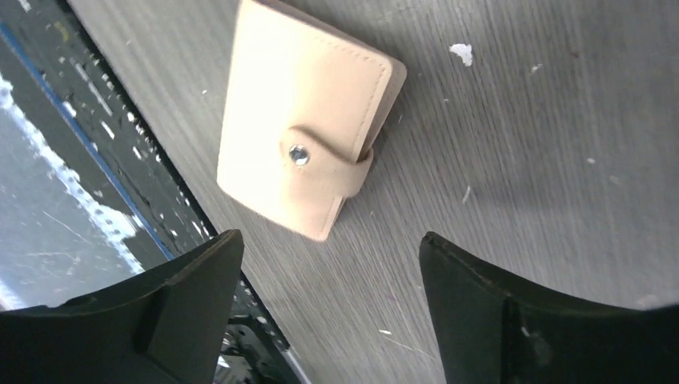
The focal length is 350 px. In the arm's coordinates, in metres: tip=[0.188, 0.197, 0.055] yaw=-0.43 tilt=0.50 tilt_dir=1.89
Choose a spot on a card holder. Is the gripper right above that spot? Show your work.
Card holder: at (315, 83)
Where the gripper would land: (359, 189)
Error right in the image ≈ -0.013 m
Error up in the image ≈ 0.060 m
Image right, in the arm's axes = (cos(yaw), sin(yaw)) = (cos(-0.43), sin(-0.43)) = (0.909, -0.417)
Image up, in the arm's axes = (-sin(yaw), cos(yaw)) = (0.417, 0.909)
Move = error right × image right + error up × image up = -0.013 × (0.909, -0.417) + 0.060 × (0.417, 0.909) = (0.013, 0.060) m
Target = tip + move = (0.188, 0.197) + (0.013, 0.060) = (0.201, 0.257) m
Distance to move = √(0.013² + 0.060²) = 0.061 m
Lined up (within 0.02 m)? 0.061 ≥ 0.02, so no
